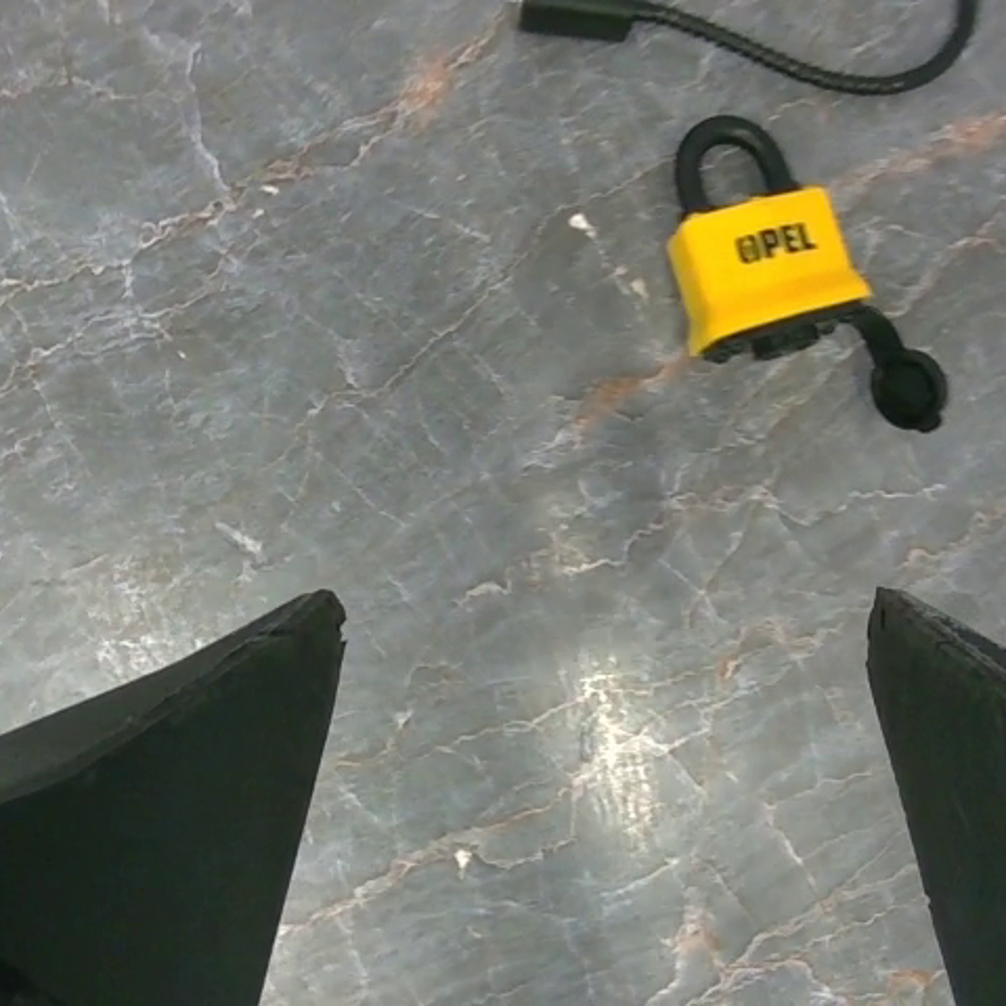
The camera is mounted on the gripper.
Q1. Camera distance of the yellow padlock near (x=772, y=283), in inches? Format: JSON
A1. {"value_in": 9.4}

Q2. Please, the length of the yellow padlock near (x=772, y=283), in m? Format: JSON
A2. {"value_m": 0.067}

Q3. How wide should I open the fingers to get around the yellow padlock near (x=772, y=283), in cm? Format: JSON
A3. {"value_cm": 4.6}

